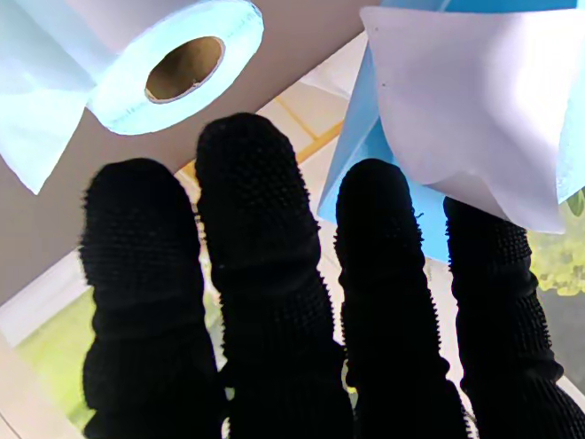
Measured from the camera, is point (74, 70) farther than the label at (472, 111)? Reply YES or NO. YES
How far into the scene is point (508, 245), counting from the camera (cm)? I'd estimate 10.0 cm.
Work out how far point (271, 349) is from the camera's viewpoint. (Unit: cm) Roughly 8.8 cm from the viewpoint.
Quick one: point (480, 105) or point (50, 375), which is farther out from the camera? Point (50, 375) is further away.
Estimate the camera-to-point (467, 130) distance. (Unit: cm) Close to 9.2 cm.
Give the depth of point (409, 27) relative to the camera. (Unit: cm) It's 9.4 cm away.
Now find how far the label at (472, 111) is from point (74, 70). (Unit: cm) Looks like 16.2 cm.
